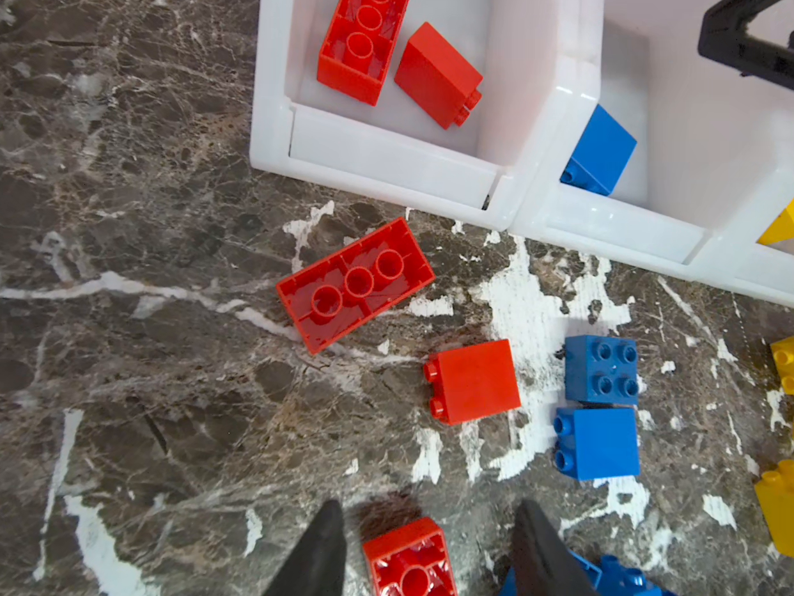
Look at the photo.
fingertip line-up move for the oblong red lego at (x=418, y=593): left by 0.002 m and down by 0.098 m
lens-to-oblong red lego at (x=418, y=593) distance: 0.175 m
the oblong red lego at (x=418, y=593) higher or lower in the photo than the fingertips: lower
